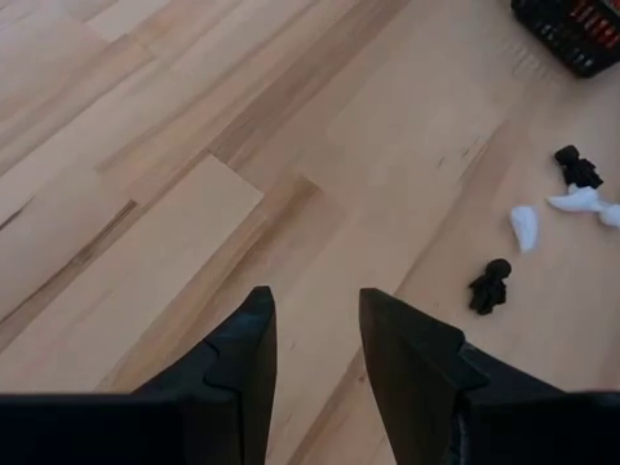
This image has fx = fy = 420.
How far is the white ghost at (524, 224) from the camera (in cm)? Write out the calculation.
True size ≈ 2.9 cm
Opposite edges: (520, 206), (531, 249)
Size in the image = sqrt((531 - 520)^2 + (249 - 206)^2) = 44 px
Distance = focal length * true size / size in the image = 420 * 2.9 / 44 = 27.7 cm
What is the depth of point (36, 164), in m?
0.228
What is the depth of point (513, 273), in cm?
25.8
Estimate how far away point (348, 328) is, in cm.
22.7
